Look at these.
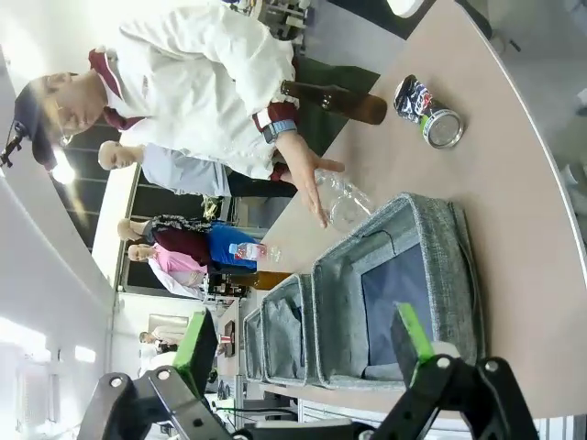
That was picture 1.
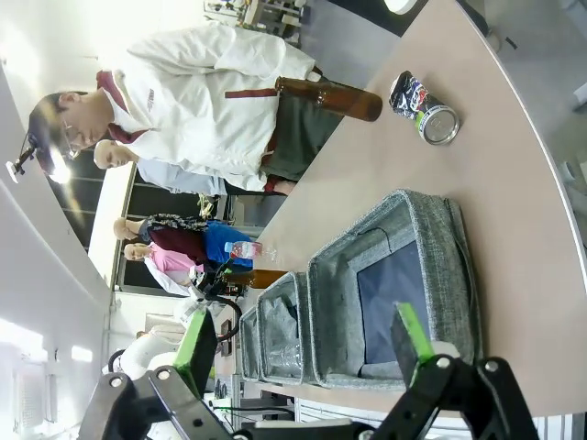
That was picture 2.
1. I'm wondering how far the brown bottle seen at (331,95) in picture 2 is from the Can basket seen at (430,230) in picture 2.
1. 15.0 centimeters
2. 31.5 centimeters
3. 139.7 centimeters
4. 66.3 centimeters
2.
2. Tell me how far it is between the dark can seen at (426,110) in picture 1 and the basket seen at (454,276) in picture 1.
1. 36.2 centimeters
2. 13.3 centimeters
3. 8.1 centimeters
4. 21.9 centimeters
4.
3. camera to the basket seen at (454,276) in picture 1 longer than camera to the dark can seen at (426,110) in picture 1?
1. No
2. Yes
1.
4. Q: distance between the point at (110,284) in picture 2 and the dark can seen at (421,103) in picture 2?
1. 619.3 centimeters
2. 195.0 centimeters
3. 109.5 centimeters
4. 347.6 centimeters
1.
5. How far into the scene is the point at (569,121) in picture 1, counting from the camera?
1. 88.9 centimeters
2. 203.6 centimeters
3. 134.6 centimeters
1.
